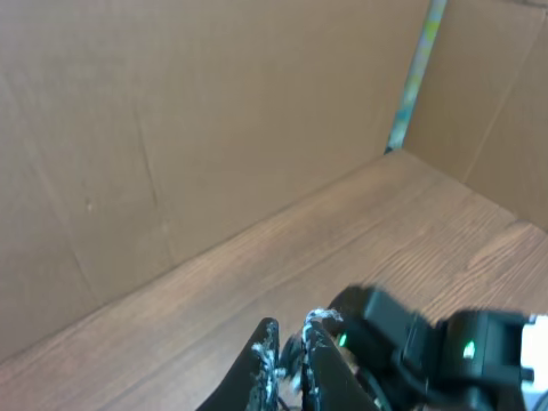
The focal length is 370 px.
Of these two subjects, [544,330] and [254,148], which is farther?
[254,148]

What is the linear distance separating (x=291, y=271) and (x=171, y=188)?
0.945 feet

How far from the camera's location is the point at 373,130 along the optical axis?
37.96 inches

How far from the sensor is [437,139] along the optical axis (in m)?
0.99

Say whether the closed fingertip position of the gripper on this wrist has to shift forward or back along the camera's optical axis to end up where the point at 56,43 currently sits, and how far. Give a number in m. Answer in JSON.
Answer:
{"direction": "forward", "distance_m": 0.335}

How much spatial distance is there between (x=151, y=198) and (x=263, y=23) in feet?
1.10

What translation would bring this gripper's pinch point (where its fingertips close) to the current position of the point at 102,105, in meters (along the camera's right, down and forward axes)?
(-0.229, -0.165, 0.403)

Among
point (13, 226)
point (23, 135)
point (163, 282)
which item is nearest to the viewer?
point (23, 135)

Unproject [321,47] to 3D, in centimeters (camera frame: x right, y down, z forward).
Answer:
(8.9, -29.4, 68.4)

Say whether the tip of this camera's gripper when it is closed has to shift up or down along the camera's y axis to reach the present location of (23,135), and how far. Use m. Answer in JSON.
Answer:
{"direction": "up", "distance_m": 0.118}

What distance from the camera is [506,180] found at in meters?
0.89

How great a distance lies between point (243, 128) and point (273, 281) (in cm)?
30.2

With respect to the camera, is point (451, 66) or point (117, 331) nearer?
point (117, 331)

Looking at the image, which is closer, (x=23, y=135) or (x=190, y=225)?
(x=23, y=135)

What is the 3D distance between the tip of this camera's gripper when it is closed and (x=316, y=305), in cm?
63.1

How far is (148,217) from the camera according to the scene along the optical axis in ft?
2.13

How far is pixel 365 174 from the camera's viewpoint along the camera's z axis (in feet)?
3.31

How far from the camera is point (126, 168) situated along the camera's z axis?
573 millimetres

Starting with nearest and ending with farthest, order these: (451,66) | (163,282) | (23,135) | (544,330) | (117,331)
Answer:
1. (544,330)
2. (23,135)
3. (117,331)
4. (163,282)
5. (451,66)

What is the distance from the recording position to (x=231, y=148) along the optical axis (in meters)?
0.69

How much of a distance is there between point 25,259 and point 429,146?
95.8 cm

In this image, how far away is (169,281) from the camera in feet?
2.41

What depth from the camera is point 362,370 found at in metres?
0.34

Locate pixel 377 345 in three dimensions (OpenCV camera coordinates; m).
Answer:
(0.091, 0.123, 0.319)

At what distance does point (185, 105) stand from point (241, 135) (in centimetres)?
13.1

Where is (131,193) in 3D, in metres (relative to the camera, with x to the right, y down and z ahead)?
(-0.225, -0.019, 0.603)

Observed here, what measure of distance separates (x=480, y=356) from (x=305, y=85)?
0.57 m
